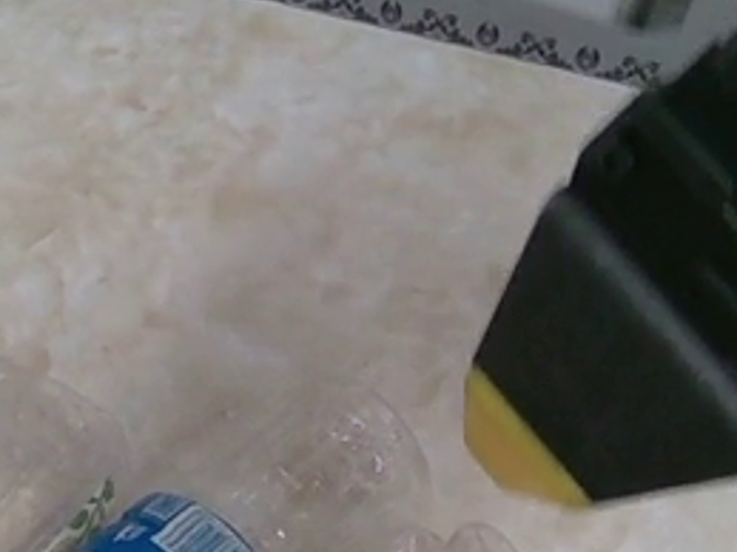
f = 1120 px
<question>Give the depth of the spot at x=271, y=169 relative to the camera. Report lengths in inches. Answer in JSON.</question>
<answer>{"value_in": 21}</answer>
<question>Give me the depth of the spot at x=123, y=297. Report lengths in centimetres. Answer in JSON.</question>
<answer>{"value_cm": 47}</answer>
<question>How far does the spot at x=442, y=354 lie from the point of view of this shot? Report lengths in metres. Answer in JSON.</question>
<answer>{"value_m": 0.46}</answer>
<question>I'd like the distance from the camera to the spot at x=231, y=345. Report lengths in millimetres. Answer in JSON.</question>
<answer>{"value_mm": 452}</answer>
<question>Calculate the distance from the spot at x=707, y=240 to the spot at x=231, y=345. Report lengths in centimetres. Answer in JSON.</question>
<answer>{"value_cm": 28}</answer>
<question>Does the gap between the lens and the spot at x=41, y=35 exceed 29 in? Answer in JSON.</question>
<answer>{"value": false}</answer>
